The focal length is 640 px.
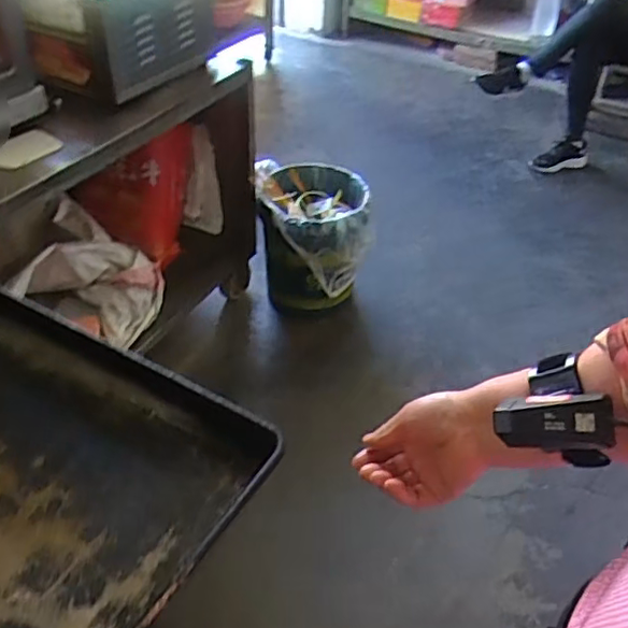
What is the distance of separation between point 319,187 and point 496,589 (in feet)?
3.978

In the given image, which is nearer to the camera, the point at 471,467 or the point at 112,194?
the point at 471,467

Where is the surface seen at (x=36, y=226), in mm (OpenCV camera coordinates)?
(-659, -208, 1541)

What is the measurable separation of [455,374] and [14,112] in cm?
135.0

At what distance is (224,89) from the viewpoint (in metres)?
1.520

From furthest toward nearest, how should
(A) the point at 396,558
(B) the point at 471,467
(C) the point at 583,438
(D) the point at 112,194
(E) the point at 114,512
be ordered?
(D) the point at 112,194 > (A) the point at 396,558 > (E) the point at 114,512 > (B) the point at 471,467 > (C) the point at 583,438

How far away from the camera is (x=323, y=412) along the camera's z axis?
5.906 ft

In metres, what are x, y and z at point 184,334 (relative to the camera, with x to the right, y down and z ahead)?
(-0.342, 0.055, 1.710)

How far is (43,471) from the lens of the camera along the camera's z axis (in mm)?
612

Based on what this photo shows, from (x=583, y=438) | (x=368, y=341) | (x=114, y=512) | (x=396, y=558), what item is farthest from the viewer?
(x=368, y=341)

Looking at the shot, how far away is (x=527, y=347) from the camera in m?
2.042

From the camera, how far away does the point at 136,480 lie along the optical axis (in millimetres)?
604

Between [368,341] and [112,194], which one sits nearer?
[112,194]

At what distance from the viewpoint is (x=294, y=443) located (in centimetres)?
175.7

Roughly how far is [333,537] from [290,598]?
0.571ft

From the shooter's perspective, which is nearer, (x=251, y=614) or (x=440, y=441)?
(x=440, y=441)

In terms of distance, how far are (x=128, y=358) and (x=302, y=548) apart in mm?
861

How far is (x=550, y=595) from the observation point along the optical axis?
128.5 cm

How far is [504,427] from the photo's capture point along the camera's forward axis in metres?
0.425

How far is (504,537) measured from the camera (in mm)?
1433

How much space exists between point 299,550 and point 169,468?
835mm

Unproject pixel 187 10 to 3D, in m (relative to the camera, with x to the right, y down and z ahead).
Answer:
(-0.268, -0.646, 1.371)

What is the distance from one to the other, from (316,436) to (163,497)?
1.211 metres
